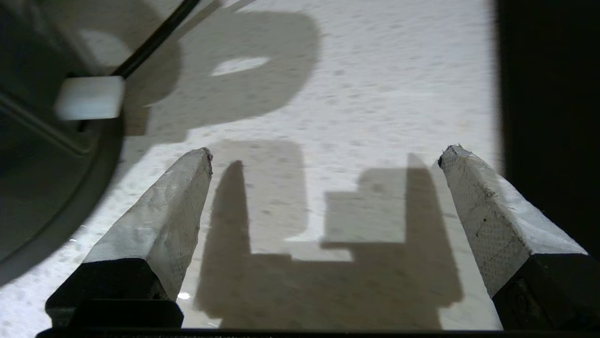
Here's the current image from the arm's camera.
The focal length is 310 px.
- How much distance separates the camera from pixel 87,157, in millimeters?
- The camera is 133 mm from pixel 87,157.
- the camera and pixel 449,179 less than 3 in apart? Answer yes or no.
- No.
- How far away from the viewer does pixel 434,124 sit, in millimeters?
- Pixel 434,124 sits about 164 mm away.
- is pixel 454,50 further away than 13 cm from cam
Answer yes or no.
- Yes.
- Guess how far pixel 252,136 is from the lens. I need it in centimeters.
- Maybe 16.4 cm.
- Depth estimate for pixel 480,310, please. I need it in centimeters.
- Maybe 12.9 cm.
